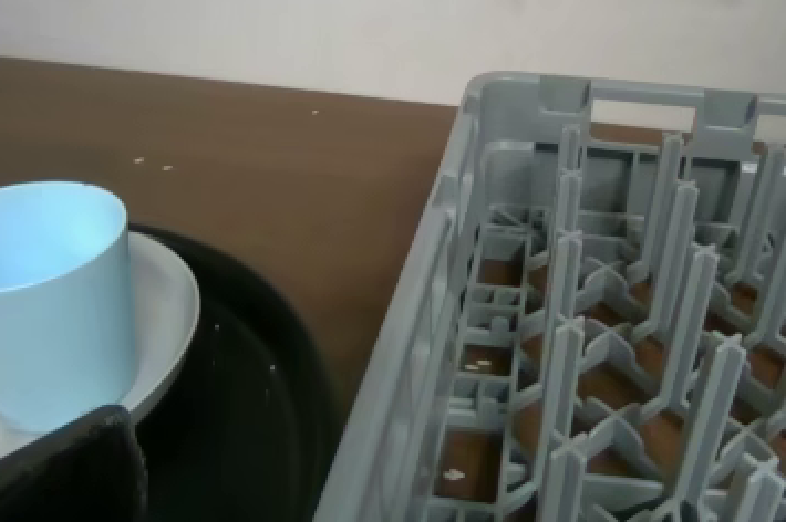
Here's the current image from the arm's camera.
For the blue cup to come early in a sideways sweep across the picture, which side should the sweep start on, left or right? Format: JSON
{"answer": "left"}
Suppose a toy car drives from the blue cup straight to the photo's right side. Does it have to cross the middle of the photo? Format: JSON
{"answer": "yes"}
